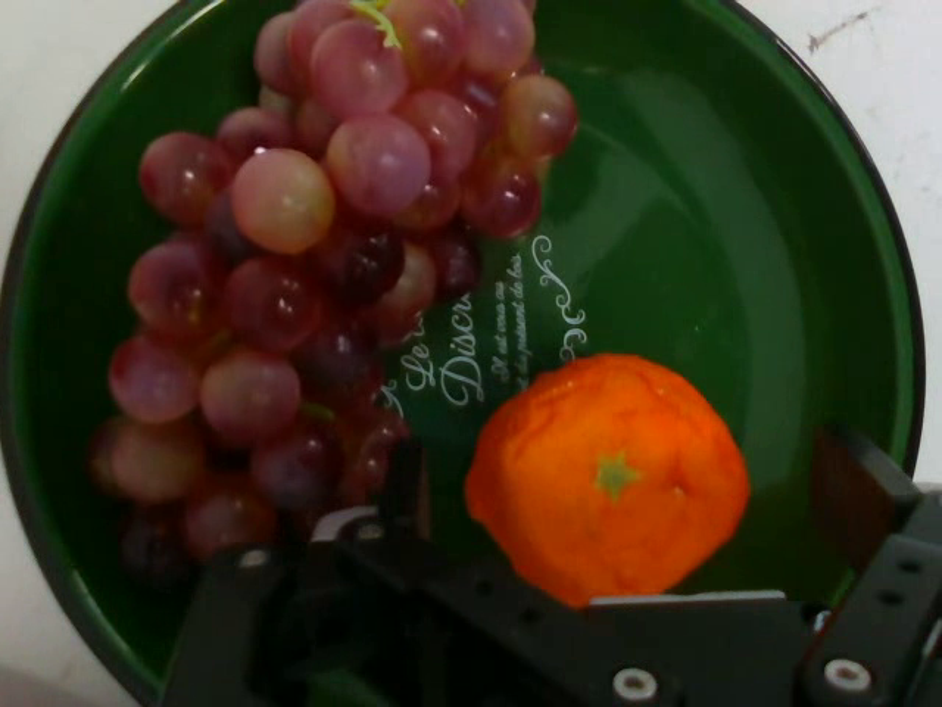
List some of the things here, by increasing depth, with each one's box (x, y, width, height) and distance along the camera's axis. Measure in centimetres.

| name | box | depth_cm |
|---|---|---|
| red grape bunch | [90, 0, 488, 589] | 17.9 |
| green plate | [0, 0, 924, 704] | 25.0 |

